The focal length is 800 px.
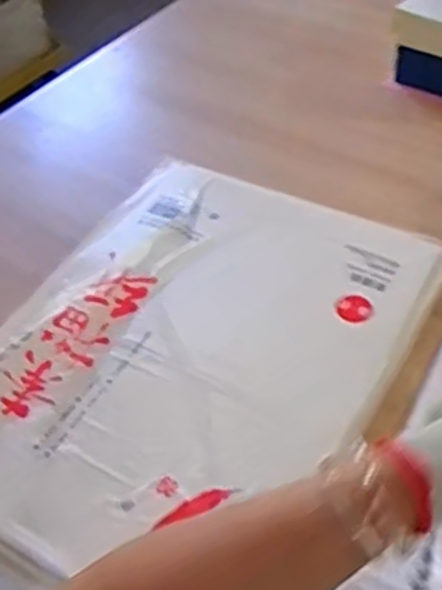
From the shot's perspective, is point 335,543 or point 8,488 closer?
point 335,543

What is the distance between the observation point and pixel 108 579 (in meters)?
0.416

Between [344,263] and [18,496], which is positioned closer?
[18,496]

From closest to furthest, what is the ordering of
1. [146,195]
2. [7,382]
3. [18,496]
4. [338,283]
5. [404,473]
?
1. [404,473]
2. [18,496]
3. [7,382]
4. [338,283]
5. [146,195]

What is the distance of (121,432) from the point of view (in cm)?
78.9

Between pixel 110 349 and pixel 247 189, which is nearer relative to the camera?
pixel 110 349

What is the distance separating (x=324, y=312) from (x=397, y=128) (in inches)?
16.14

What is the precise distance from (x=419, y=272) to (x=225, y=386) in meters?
0.255

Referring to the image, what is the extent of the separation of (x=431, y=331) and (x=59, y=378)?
38.8cm

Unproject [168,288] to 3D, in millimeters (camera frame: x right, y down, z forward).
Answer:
(-59, -8, 900)

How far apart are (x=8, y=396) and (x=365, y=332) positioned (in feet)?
1.204

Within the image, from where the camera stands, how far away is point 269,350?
84.3 centimetres

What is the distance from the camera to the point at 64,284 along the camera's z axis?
0.907 m

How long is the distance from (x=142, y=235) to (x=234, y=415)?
272 millimetres

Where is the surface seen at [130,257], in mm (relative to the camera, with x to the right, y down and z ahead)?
(-107, -45, 939)

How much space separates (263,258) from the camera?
36.44 inches

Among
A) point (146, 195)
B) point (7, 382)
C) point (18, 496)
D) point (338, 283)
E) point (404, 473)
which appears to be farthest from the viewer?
point (146, 195)

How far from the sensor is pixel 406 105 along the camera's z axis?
1.167 meters

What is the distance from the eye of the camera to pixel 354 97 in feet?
3.917

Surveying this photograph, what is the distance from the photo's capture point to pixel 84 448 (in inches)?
30.46

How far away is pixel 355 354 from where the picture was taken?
0.829 m

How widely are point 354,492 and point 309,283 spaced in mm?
492

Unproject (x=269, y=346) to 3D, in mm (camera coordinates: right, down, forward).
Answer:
(50, 52, 846)
